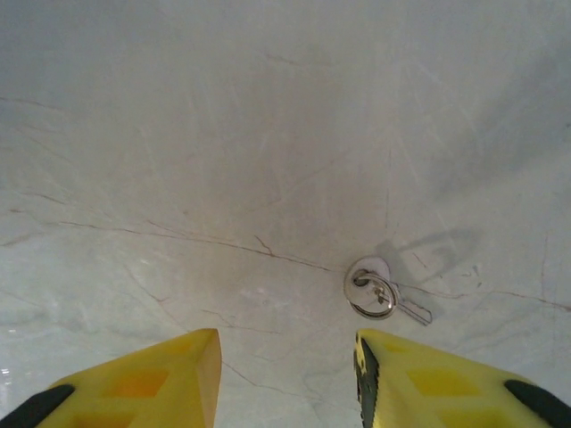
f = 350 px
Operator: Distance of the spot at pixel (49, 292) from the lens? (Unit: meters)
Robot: 0.111 m
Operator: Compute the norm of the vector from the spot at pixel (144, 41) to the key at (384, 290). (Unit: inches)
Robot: 3.8 in
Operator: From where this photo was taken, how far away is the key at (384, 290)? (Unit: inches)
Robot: 4.3 in
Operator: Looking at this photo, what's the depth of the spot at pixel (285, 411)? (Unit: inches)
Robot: 5.0 in
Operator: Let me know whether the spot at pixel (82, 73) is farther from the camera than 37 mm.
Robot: Yes
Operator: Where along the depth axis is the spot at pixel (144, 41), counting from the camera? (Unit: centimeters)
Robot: 8.6 cm
